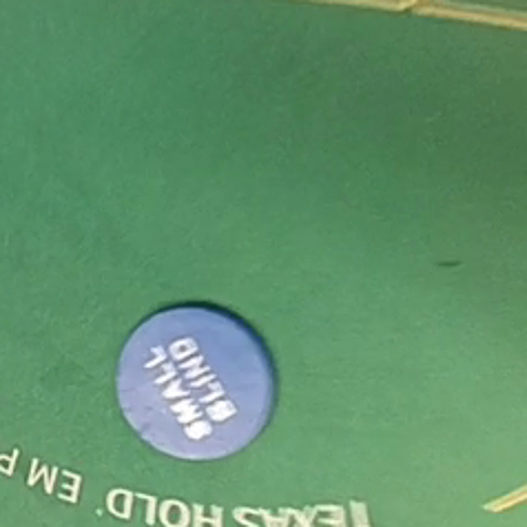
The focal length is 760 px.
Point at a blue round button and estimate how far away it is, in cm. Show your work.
Location: (193, 368)
Endpoints: (118, 383), (273, 383)
Span in the image = 273 - 118 = 155 px
Actual span: about 4.9 cm
Depth = focal length * actual span / span in the image = 760 * 4.9 / 155 = 24.0 cm
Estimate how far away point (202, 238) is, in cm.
22.8
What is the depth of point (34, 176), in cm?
24.2
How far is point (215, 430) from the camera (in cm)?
22.4
